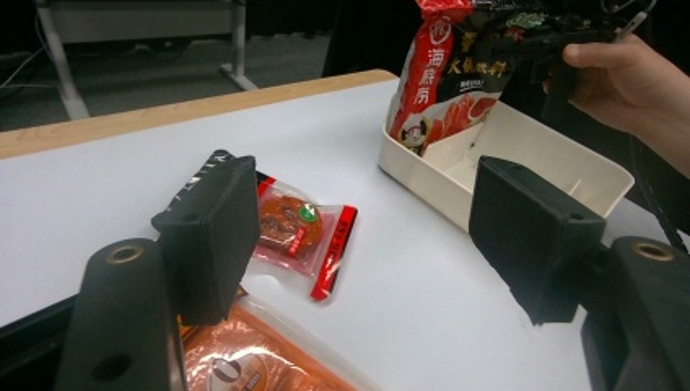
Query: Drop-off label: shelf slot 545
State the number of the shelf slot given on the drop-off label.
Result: Slot 545
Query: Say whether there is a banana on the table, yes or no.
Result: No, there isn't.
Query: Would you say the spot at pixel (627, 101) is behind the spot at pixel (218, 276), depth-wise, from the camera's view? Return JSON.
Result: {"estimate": true}
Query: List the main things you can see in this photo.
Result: A white table with several food packets, a cream-colored open bin, black gripper jaws, and a person's hand.
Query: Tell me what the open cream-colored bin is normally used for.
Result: It is normally used for holding or storing small items.
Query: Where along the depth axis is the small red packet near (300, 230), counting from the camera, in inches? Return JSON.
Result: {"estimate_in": 12}
